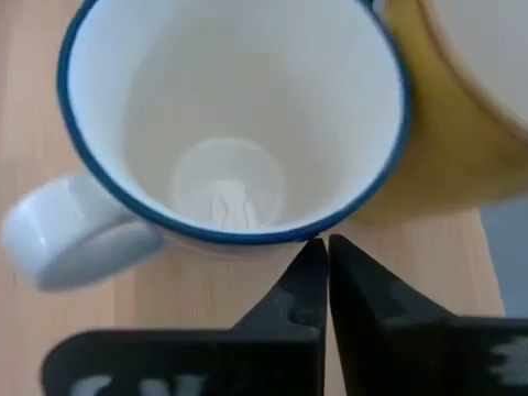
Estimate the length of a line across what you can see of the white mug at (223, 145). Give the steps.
Actual span ≈ 8.7 cm
Endpoints: (74, 145), (403, 145)
Span in the image = 403 − 74 = 329 px
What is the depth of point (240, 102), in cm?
14.0
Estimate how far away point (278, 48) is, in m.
0.127
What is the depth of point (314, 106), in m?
0.134
